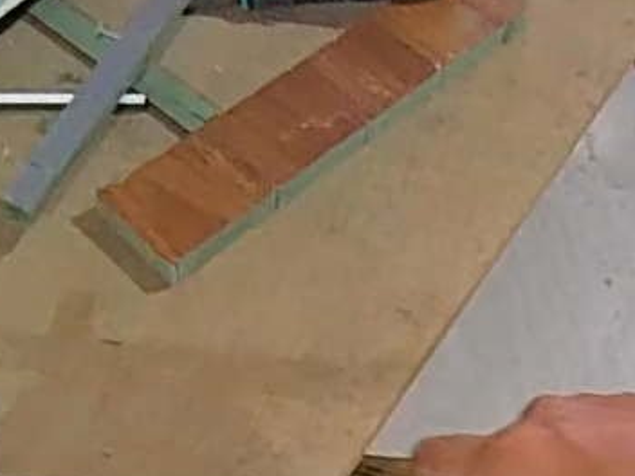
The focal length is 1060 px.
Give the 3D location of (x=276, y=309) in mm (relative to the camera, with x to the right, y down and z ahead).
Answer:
(-19, 34, 511)

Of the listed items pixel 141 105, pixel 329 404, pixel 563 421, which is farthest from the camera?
pixel 141 105

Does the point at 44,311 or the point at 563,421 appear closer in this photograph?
the point at 563,421

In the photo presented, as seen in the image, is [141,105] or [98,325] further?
[141,105]

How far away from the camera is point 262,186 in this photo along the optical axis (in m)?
0.530

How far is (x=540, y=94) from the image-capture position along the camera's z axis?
595mm

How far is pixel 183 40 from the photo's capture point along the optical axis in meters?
0.604

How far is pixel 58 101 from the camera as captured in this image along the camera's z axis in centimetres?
57.2

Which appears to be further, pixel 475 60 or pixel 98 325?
pixel 475 60

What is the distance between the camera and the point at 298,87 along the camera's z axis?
0.565 meters

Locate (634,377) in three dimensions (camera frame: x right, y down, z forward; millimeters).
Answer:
(332, 146, 1106)

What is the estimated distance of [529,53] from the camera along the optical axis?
60.7 cm

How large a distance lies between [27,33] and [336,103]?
0.183 m

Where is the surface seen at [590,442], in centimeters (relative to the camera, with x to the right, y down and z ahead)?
(8.9, 6.6, 34.4)

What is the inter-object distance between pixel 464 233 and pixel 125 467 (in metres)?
0.201

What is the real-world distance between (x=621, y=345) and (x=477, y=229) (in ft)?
2.110

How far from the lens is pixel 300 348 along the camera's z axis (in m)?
0.499

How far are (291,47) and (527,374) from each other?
59.7 centimetres

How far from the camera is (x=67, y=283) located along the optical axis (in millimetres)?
510

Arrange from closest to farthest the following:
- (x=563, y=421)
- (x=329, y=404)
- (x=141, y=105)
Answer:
(x=563, y=421), (x=329, y=404), (x=141, y=105)

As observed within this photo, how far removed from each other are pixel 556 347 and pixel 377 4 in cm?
61.2

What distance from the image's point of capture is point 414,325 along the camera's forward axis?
503mm

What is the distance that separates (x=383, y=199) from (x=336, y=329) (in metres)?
0.080
